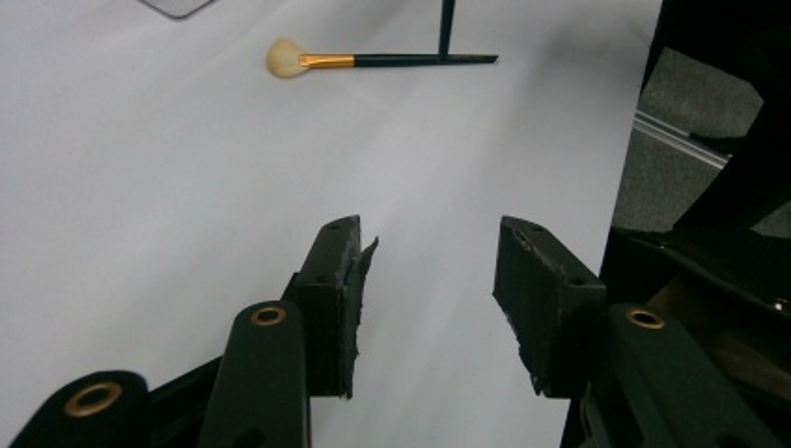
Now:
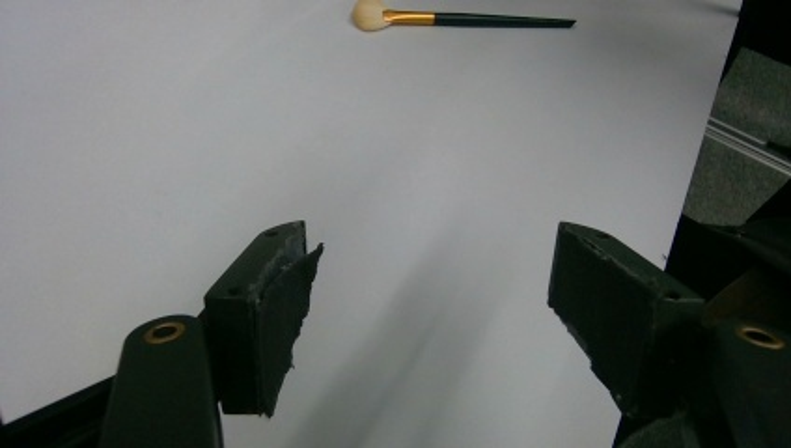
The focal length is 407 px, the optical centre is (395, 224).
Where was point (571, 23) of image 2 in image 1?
[494, 58]
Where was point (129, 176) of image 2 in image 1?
[11, 267]
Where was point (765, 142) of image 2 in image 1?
[688, 134]
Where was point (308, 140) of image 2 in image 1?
[221, 208]
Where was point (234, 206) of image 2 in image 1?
[138, 292]
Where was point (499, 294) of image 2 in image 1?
[426, 362]
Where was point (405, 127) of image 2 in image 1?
[326, 185]
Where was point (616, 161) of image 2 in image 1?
[539, 204]
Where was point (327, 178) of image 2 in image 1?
[242, 250]
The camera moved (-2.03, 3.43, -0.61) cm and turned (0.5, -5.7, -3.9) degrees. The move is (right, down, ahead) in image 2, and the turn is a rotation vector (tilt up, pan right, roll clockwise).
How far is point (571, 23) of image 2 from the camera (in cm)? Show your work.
Match in image 1: (494, 58)
Lens distortion: small
Corrected for the turn = (494, 58) rotated by (-0.5, 5.7, 3.9) degrees = (549, 66)
Disparity in y = 66 - 23 = 43 px
Pixels from centre = 66 - 224 = -158 px
Depth = (focal length * move down - pixels from centre * move ahead) / disparity = (407 * 3.43 - (-158) * (-0.61)) / 43 = (1396.01 - 96.38) / 43 = 1299.63 / 43 = 30.2 cm
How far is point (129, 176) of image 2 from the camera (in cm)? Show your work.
Match in image 1: (11, 267)
Lens distortion: small
Corrected for the turn = (11, 267) rotated by (-0.5, 5.7, 3.9) degrees = (79, 244)
Disparity in y = 244 - 176 = 68 px
Pixels from centre = 244 - 224 = 20 px
Depth = (focal length * move down - pixels from centre * move ahead) / disparity = (407 * 3.43 - 20 * (-0.61)) / 68 = (1396.01 - (-12.2)) / 68 = 1408.21 / 68 = 20.7 cm
